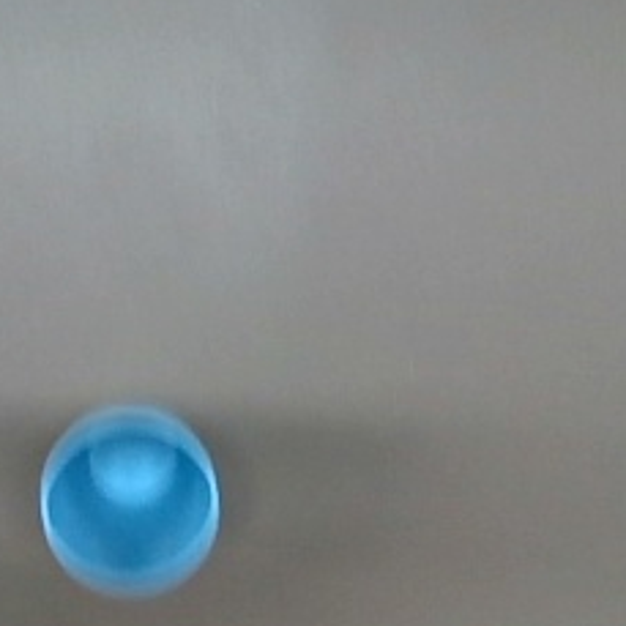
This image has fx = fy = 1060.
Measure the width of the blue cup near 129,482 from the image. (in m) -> About 0.085 metres, judging by the image.
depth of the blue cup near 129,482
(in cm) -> It's roughly 54.7 centimetres from the lens.
